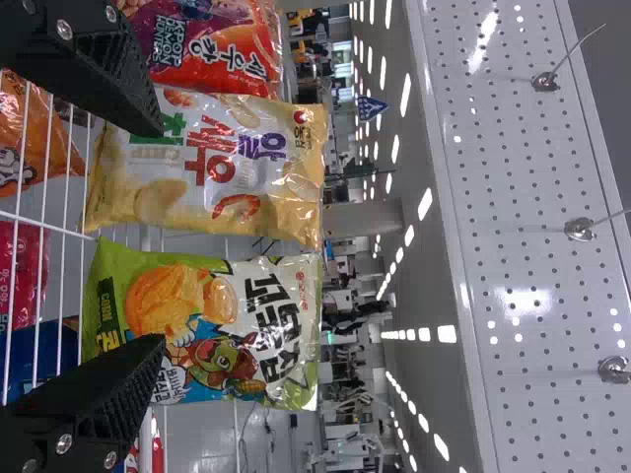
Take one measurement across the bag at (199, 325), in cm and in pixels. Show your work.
Physical size ~ 21.7 cm
Edges: (83, 317), (318, 335)
Size in the image = sqrt((318 - 83)**2 + (335 - 317)**2) = 236 px
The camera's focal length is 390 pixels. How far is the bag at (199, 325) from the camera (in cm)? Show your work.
Depth = focal length * physical size / size in the image = 390 * 21.7 / 236 = 35.9 cm
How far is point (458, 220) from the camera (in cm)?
42.9
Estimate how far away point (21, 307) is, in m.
0.440
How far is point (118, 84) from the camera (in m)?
0.110
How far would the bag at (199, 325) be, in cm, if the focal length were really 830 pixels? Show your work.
Depth = focal length * physical size / size in the image = 830 * 21.7 / 236 = 76.3 cm
